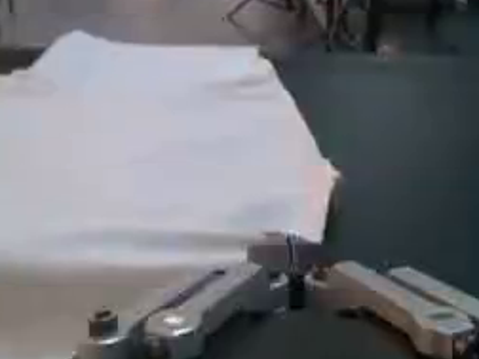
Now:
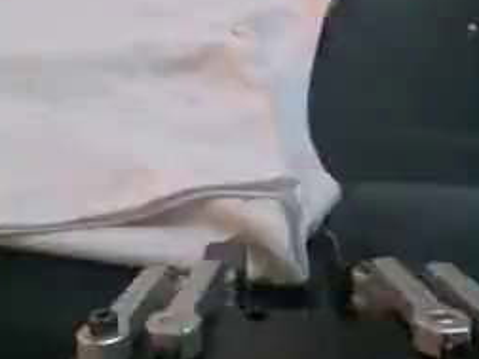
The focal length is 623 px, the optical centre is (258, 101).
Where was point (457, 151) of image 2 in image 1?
out of view
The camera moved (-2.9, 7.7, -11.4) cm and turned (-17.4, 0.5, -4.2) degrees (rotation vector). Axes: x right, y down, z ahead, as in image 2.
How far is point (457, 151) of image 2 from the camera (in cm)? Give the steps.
Match in image 1: out of view, so can't triangulate
Estimated depth ~ 29.6 cm
